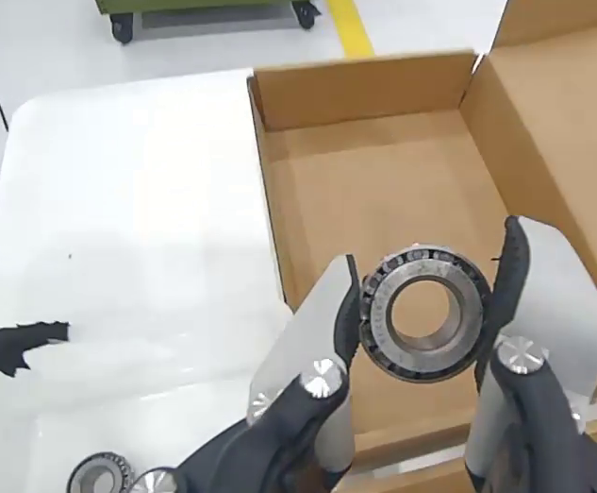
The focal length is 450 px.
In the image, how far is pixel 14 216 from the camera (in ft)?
1.416

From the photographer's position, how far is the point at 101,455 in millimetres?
307

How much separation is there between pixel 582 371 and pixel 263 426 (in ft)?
0.205

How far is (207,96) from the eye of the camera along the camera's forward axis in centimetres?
48.7

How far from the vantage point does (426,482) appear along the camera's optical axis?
22.4cm

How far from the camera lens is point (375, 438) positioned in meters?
0.236

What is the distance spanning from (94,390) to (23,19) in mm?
1647

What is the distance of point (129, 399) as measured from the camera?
1.107ft

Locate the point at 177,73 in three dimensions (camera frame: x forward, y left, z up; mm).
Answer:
(1422, 347, 501)

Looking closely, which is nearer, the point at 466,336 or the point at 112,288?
the point at 466,336

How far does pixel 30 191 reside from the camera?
1.459ft

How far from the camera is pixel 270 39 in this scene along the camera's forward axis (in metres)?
1.485

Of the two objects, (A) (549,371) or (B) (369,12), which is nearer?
(A) (549,371)

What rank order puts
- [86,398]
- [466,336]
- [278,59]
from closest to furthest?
1. [466,336]
2. [86,398]
3. [278,59]

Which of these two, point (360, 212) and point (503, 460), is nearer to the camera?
point (503, 460)

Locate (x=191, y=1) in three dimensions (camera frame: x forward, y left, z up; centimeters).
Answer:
(141.8, 31.1, 71.5)

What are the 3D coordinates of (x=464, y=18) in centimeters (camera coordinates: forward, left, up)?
(148.8, -55.7, 79.7)

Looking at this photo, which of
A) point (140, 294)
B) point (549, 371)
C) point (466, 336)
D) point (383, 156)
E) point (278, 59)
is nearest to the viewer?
point (549, 371)

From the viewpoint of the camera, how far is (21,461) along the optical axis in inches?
12.80

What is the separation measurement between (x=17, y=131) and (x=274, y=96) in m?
0.251

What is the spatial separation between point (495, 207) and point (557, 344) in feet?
1.063

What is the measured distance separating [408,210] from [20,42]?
5.164 feet

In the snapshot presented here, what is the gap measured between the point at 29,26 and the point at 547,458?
1874mm
